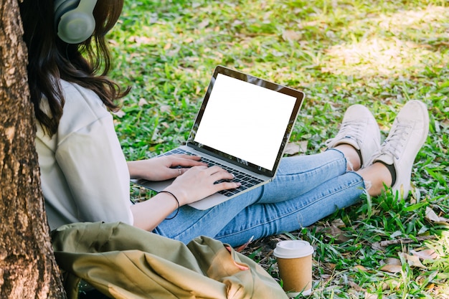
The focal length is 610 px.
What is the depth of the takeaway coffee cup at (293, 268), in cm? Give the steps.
Edges: (293, 240), (293, 297)
True size ≈ 21.8 cm
Size in pixels = 297 − 240 = 57 px
Depth = focal length × true size / size in pixels = 610 × 21.8 / 57 = 233.3 cm
